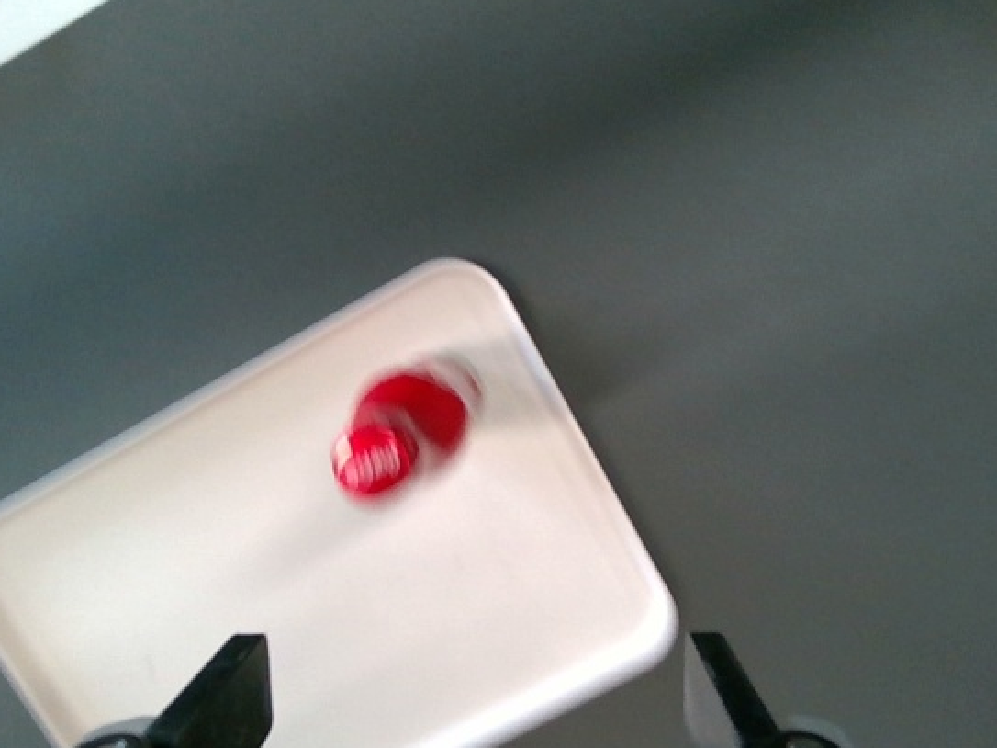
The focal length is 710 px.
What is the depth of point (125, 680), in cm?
41.5
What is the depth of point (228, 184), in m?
0.388
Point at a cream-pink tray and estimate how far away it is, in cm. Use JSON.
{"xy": [197, 587], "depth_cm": 40.9}
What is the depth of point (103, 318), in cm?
39.5
